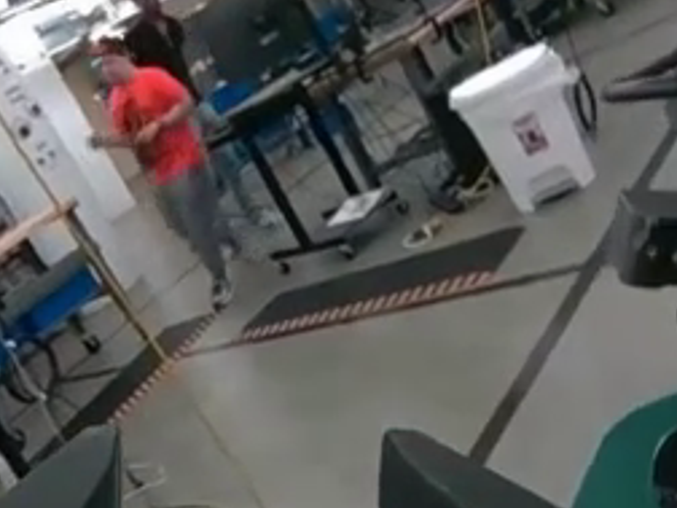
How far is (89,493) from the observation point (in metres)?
0.08

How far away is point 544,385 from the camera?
265.4 centimetres

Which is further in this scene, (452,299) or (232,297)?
(232,297)

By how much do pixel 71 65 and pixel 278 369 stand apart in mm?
2866

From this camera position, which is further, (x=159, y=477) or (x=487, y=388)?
(x=159, y=477)

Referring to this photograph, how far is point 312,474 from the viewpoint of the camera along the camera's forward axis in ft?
9.02

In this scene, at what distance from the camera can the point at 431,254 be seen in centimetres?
407.4

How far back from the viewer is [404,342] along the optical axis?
338.0 cm

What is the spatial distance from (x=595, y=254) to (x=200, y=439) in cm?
161.3

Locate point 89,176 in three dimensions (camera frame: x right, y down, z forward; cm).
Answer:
(-162.9, -51.5, 557.7)

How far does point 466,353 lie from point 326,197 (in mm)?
2301

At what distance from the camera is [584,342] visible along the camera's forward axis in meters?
2.78

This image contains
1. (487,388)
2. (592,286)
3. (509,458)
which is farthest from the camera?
(592,286)

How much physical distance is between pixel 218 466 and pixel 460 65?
2.90 m

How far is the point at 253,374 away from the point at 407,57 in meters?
2.11

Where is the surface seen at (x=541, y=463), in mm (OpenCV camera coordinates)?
(503, 536, 2307)

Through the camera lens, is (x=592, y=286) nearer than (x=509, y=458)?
No

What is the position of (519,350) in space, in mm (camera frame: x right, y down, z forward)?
(562, 314, 2912)

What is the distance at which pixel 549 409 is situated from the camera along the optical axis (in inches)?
99.08

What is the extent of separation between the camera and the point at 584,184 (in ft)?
12.83

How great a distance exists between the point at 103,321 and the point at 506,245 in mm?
2721

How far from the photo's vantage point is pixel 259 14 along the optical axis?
14.595 feet

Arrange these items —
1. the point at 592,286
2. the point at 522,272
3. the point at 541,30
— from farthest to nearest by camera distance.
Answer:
the point at 541,30, the point at 522,272, the point at 592,286
